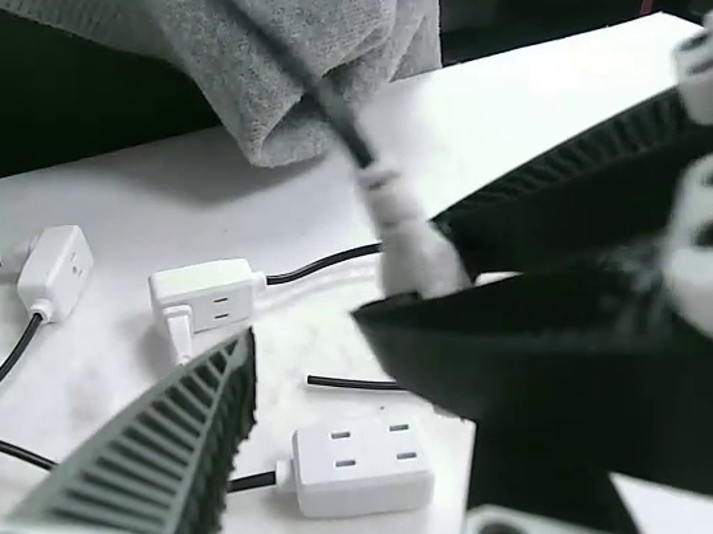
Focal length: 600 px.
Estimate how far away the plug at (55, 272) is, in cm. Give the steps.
Physical size ~ 4.4 cm
Edges: (35, 311), (80, 227)
Size in pixels = sqrt((80 - 35)**2 + (311 - 227)**2) = 95 px
Depth = focal length * physical size / size in pixels = 600 * 4.4 / 95 = 27.8 cm
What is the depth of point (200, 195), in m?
0.32
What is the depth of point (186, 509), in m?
0.08
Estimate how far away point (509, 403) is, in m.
0.07
